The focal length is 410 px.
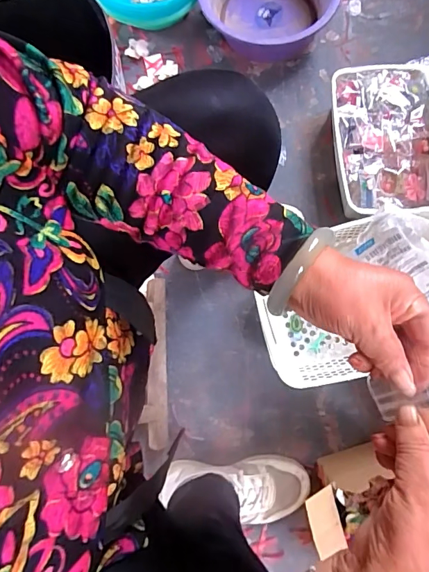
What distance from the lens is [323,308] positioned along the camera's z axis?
270mm

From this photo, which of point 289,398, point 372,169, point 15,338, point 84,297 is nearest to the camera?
point 15,338

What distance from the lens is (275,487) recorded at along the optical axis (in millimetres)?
706

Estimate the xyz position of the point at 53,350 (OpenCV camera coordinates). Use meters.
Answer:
(-0.088, 0.033, 0.250)

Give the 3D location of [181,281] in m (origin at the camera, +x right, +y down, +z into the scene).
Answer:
(-0.058, -0.015, 0.810)

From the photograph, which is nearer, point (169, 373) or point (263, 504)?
point (263, 504)

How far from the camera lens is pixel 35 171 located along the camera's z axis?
0.258 m

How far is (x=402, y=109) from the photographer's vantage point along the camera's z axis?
692 mm

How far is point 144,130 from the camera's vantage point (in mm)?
294

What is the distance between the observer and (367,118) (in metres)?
0.708

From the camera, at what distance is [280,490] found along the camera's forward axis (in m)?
0.708

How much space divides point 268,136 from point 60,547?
34.8 centimetres

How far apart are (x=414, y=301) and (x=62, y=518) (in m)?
0.240

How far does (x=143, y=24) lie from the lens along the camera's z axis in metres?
0.864

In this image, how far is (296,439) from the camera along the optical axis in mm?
753

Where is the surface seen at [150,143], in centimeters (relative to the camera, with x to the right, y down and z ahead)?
(-4.5, -10.5, 29.3)

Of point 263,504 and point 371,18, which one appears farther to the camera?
point 371,18

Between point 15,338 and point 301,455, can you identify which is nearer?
point 15,338

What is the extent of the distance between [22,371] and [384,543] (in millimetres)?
215

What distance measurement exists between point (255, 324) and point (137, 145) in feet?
1.762

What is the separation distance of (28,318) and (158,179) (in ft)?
0.402

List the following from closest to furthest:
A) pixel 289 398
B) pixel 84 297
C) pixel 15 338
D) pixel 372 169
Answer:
pixel 15 338 < pixel 84 297 < pixel 372 169 < pixel 289 398

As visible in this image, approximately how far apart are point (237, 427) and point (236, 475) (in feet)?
0.305
